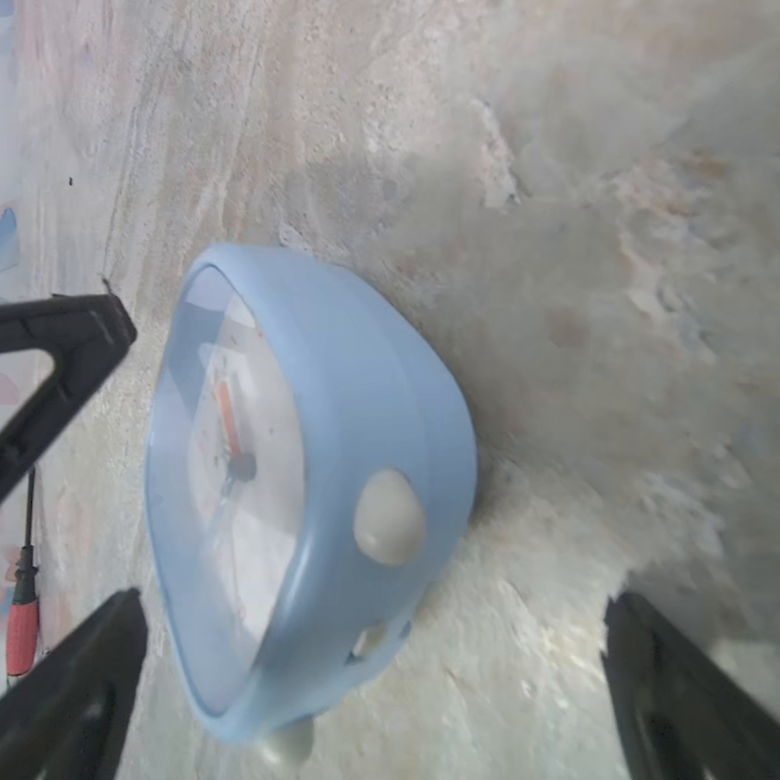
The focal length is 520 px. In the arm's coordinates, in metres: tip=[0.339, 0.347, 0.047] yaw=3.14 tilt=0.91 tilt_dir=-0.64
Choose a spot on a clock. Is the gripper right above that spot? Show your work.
Clock: pixel (317, 464)
Spot straight below the gripper: (386, 624)
Error right in the picture ≈ -0.001 m
Error up in the picture ≈ 0.029 m
Picture right, in the arm's axes = (cos(yaw), sin(yaw)) = (cos(3.14), sin(3.14)) = (-1.000, 0.002)
Picture up, in the arm's axes = (-sin(yaw), cos(yaw)) = (-0.002, -1.000)
Move = error right · picture right + error up · picture up = -0.001 · (-1.000, 0.002) + 0.029 · (-0.002, -1.000) = (0.001, -0.029) m
New position = tip + move = (0.339, 0.347) + (0.001, -0.029) = (0.340, 0.318) m
Distance to move = √(0.001² + (-0.029)²) = 0.029 m
Lined up (within 0.02 m)? 0.029 ≥ 0.02, so no
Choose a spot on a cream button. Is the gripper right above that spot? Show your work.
Cream button: pixel (391, 514)
Spot straight below the gripper: (386, 624)
Error right in the picture ≈ 0.007 m
Error up in the picture ≈ 0.021 m
Picture right, in the arm's axes = (cos(yaw), sin(yaw)) = (cos(3.14), sin(3.14)) = (-1.000, 0.002)
Picture up, in the arm's axes = (-sin(yaw), cos(yaw)) = (-0.002, -1.000)
Move = error right · picture right + error up · picture up = 0.007 · (-1.000, 0.002) + 0.021 · (-0.002, -1.000) = (-0.007, -0.021) m
New position = tip + move = (0.339, 0.347) + (-0.007, -0.021) = (0.332, 0.326) m
Distance to move = √((-0.007)² + (-0.021)²) = 0.022 m
Lined up (within 0.02 m)? 0.022 ≥ 0.02, so no
